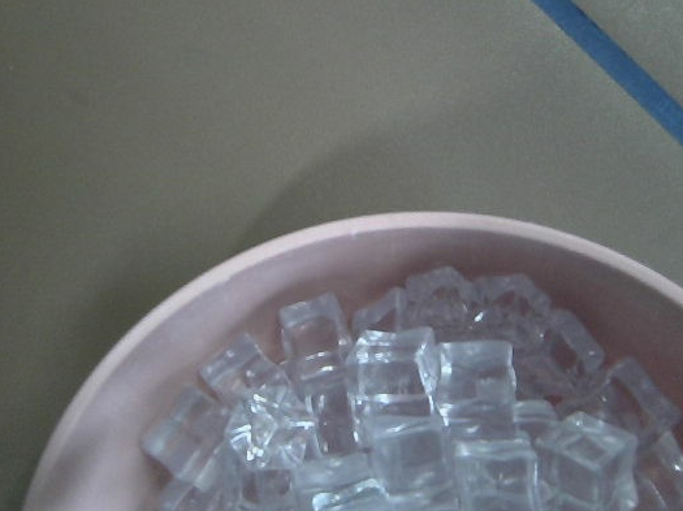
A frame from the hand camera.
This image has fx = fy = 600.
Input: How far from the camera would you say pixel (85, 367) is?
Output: approximately 238mm
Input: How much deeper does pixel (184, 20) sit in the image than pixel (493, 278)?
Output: approximately 47mm
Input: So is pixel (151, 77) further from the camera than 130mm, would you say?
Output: yes
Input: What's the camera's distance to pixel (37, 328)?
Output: approximately 238mm
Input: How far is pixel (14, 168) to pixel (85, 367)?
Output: approximately 84mm
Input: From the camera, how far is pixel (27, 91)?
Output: approximately 234mm
